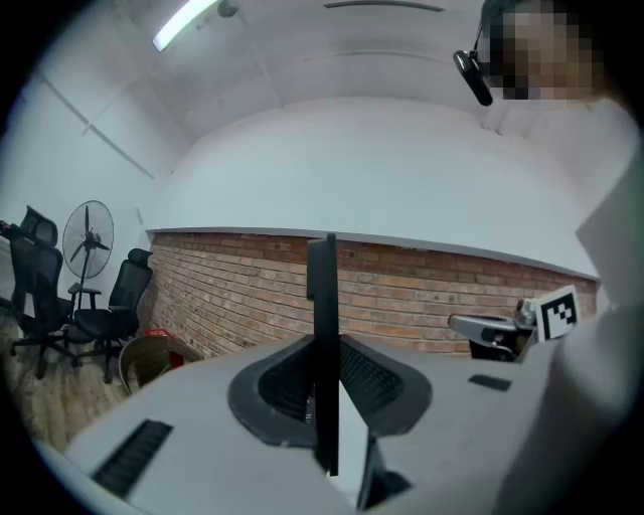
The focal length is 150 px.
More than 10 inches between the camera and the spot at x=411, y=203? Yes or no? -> Yes.
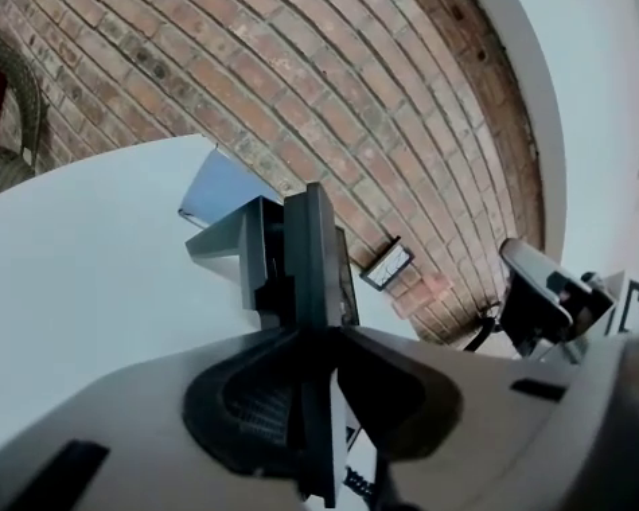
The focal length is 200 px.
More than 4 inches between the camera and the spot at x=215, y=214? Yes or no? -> Yes.
